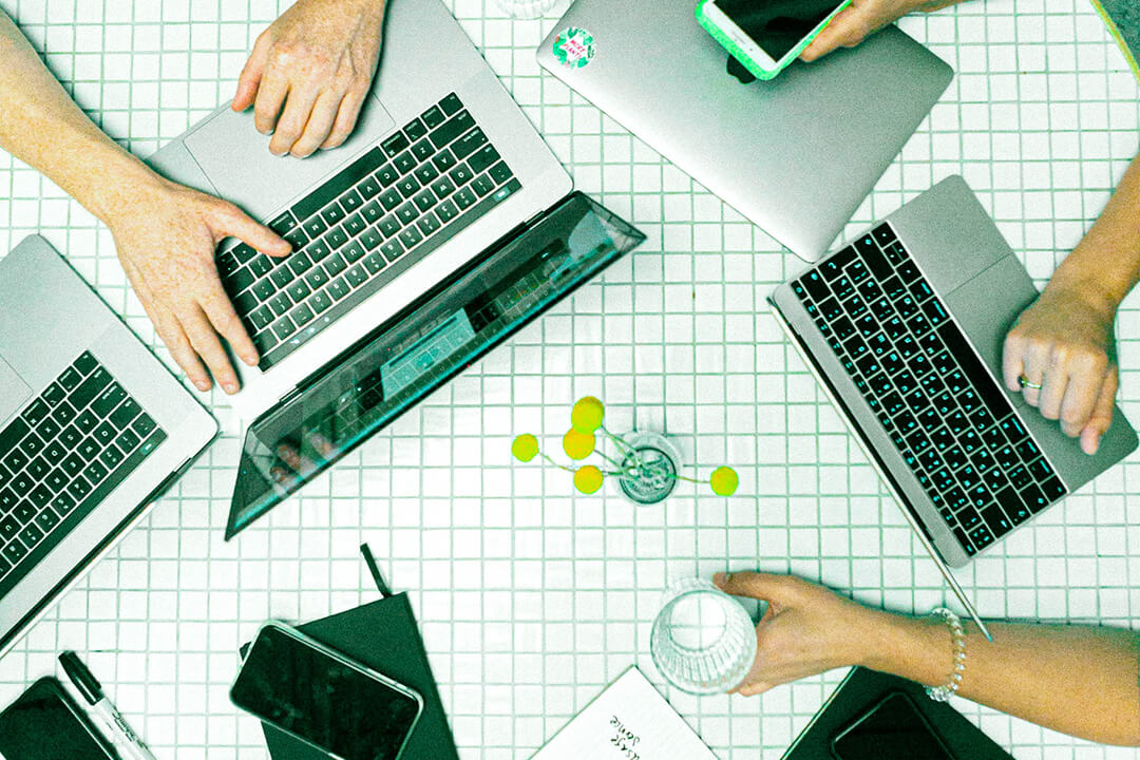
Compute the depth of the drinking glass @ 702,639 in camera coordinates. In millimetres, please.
Maybe 871 mm.
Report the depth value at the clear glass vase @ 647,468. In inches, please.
34.6 in, roughly.
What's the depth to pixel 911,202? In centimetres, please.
Estimated at 87.6 cm.
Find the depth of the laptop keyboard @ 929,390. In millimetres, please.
854 mm.
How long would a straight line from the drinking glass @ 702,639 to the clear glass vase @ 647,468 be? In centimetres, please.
They're about 14.3 cm apart.
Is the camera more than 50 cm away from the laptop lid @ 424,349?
yep
